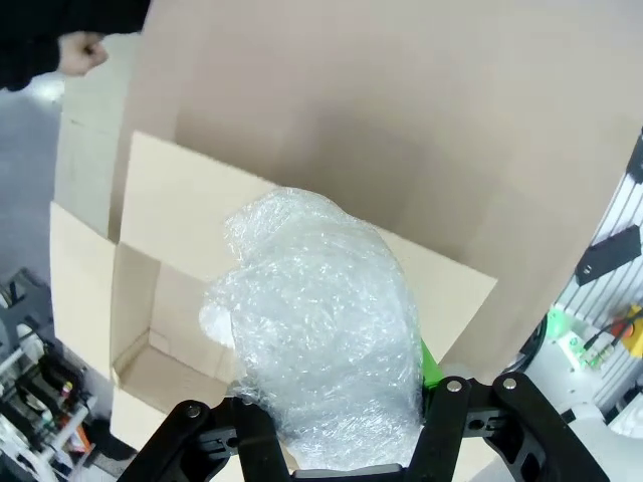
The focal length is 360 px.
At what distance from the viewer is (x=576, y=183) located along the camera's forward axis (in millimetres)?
339

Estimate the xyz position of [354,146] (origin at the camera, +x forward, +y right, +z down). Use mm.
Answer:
(369, 36, -104)

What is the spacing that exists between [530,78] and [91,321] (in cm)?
58.7

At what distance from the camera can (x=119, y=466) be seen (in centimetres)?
236.0

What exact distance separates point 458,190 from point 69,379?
2.648m

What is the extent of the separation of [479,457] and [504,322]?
175 millimetres

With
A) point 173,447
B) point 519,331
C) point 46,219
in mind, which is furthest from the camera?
point 46,219

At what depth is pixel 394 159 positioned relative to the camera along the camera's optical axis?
14.48 inches

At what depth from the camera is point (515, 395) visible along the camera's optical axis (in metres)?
0.091

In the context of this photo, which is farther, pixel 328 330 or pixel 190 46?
pixel 190 46

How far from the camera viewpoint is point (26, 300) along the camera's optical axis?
1.662 metres

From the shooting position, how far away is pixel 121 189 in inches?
17.11

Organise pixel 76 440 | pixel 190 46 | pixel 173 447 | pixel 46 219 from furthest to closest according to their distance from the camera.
pixel 76 440 → pixel 46 219 → pixel 190 46 → pixel 173 447

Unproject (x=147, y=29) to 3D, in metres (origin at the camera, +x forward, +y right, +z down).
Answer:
(0.341, -0.203, -0.254)

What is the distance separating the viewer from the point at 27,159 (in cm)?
148.0

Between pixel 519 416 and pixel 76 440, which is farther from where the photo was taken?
pixel 76 440

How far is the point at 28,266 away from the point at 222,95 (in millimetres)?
2262

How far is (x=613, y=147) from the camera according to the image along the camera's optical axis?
31.2 cm

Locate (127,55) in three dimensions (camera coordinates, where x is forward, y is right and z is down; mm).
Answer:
(1216, -799, -787)

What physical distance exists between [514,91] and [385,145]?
0.152m

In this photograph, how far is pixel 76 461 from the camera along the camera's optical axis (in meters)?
2.080

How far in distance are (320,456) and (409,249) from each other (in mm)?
206

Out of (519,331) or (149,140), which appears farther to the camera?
(519,331)
